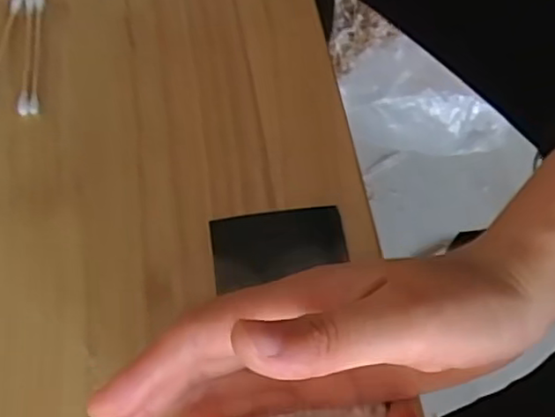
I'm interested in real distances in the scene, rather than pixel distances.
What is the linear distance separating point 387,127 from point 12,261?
55.7 centimetres

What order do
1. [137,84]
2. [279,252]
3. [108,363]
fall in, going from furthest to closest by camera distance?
[137,84] → [279,252] → [108,363]

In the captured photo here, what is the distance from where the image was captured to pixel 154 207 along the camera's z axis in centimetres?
28.7

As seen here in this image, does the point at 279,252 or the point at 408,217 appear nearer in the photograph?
the point at 279,252

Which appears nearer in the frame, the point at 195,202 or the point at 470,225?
the point at 195,202

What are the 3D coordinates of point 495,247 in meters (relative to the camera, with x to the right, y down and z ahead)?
(0.078, 0.014, 0.228)

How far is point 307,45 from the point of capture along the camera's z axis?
0.324 meters

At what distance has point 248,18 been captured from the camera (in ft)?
1.103

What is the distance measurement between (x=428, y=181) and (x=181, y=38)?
60.4 centimetres

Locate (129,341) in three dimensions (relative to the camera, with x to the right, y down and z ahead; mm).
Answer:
(-62, 56, 263)

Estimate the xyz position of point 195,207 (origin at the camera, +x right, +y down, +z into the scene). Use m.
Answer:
(-0.038, 0.000, 0.291)

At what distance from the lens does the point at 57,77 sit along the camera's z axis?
31.2 centimetres

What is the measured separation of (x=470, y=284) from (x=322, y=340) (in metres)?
0.056

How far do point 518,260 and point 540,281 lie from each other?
0.010m

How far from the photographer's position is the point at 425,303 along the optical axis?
7.58 inches

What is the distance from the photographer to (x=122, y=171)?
29.5cm

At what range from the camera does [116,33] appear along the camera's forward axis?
325 mm

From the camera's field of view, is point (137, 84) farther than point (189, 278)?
Yes

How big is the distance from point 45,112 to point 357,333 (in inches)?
7.84

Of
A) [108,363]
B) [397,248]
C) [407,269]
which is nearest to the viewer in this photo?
[407,269]

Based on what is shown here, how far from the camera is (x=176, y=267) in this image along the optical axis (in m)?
0.276

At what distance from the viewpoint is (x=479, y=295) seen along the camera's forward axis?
0.203 metres

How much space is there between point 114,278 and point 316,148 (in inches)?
4.48
